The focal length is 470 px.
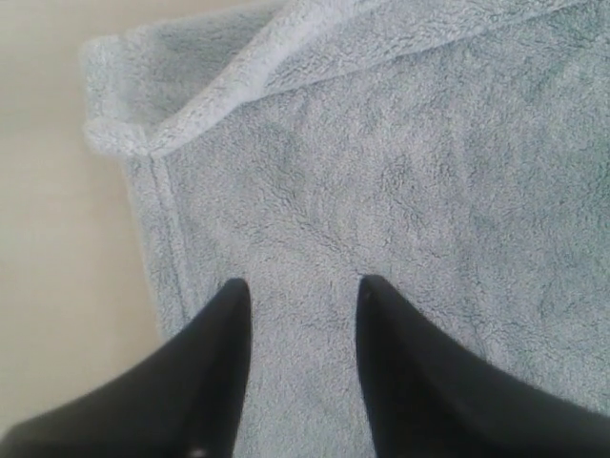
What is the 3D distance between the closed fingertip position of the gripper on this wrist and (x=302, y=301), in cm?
12.0

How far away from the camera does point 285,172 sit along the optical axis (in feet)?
0.789

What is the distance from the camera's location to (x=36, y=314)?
0.250 metres

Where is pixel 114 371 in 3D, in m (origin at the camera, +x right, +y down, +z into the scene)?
(-0.098, 0.086, 0.248)

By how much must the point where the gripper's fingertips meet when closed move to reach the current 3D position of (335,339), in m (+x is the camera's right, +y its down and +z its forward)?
(0.015, 0.035, 0.118)

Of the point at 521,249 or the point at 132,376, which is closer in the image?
the point at 132,376

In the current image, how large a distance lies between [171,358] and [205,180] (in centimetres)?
17.4

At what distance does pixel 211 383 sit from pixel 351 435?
190 millimetres

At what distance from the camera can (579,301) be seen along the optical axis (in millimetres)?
231

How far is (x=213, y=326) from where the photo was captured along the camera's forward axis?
88mm

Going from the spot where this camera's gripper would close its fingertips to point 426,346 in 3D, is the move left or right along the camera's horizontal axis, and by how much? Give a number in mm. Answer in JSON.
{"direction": "right", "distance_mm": 20}

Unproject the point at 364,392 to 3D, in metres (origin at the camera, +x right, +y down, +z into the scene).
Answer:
(0.015, 0.044, 0.113)

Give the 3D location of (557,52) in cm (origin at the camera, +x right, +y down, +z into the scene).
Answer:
(12.5, -7.6, 23.2)

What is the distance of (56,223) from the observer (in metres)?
0.249

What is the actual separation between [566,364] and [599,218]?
2.85 inches

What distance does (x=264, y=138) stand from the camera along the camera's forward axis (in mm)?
242

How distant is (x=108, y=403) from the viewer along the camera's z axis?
0.062m

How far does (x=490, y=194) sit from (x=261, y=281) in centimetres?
12.3

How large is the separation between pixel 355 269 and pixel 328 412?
0.073m

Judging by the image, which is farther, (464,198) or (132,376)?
(464,198)

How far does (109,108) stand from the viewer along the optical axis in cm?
24.4

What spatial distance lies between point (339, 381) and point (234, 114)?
0.146 m

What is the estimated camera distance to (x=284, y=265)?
0.240 metres

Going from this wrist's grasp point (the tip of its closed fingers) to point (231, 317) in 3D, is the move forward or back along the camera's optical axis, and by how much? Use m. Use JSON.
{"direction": "back", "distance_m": 0.027}
